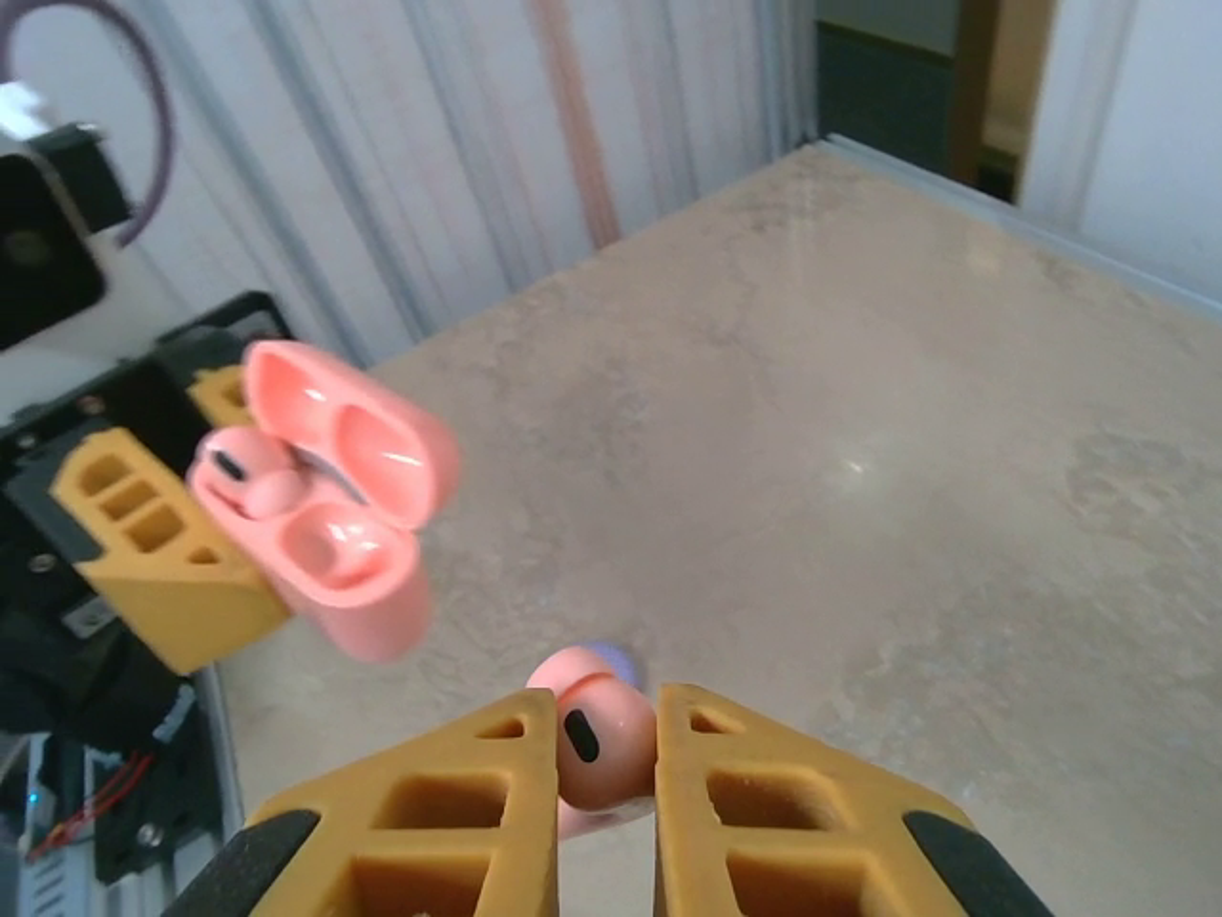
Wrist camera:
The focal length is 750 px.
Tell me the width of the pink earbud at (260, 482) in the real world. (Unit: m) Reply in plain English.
I'd estimate 0.017 meters.
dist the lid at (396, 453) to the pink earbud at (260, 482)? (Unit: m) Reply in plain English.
Roughly 0.031 meters in a straight line.
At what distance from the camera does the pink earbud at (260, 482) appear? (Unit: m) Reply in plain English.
0.146 meters from the camera.
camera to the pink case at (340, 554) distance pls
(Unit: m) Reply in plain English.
I'd say 0.143 meters.
